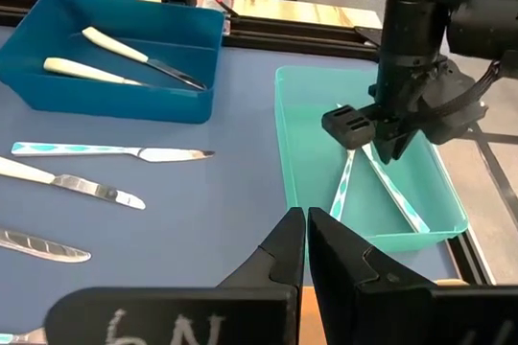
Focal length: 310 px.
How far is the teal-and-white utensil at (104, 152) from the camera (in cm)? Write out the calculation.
Real size ≈ 23.2 cm
Edges: (11, 148), (210, 157)
Size in the image = √((210 − 11)² + (157 − 148)²) = 199 px
Depth = focal length × real size / size in the image = 310 × 23.2 / 199 = 36.1 cm
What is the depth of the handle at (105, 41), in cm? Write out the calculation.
Real size ≈ 10.6 cm
Edges: (84, 30), (144, 62)
Size in the image = √((144 − 84)² + (62 − 30)²) = 68 px
Depth = focal length × real size / size in the image = 310 × 10.6 / 68 = 48.3 cm
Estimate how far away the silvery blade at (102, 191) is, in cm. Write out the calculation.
Real size ≈ 10.6 cm
Edges: (55, 178), (144, 203)
Size in the image = √((144 − 55)² + (203 − 178)²) = 92 px
Depth = focal length × real size / size in the image = 310 × 10.6 / 92 = 35.7 cm
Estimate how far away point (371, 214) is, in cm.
39.1
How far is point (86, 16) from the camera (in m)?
0.482
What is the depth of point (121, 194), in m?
0.357
